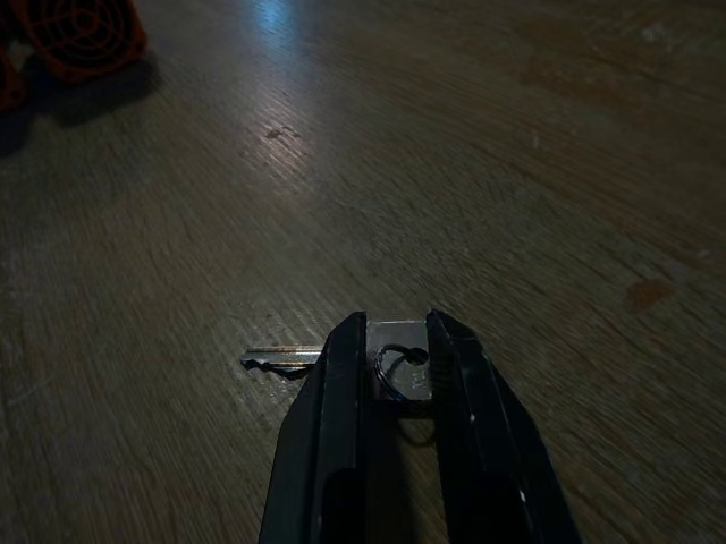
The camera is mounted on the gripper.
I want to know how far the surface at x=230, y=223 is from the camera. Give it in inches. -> The surface at x=230, y=223 sits about 6.2 inches away.
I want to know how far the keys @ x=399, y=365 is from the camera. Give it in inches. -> The keys @ x=399, y=365 sits about 4.1 inches away.
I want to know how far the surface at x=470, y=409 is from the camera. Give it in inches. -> The surface at x=470, y=409 sits about 2.9 inches away.
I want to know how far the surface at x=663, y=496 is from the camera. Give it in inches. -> The surface at x=663, y=496 sits about 3.6 inches away.
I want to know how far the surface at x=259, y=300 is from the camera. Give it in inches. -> The surface at x=259, y=300 sits about 5.2 inches away.
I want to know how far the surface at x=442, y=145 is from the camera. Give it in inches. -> The surface at x=442, y=145 sits about 6.8 inches away.
